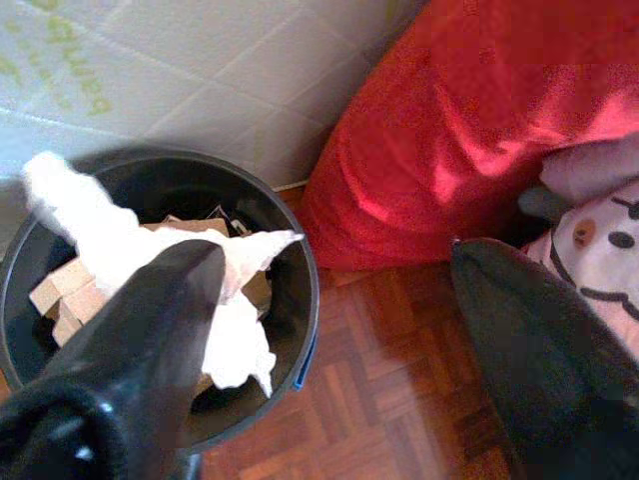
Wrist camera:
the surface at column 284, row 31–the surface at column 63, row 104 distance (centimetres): 19.0
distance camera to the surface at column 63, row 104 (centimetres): 32.2
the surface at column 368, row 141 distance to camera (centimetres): 39.3
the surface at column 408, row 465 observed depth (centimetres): 71.4
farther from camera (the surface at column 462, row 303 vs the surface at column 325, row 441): surface at column 325, row 441
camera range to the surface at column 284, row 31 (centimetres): 34.3
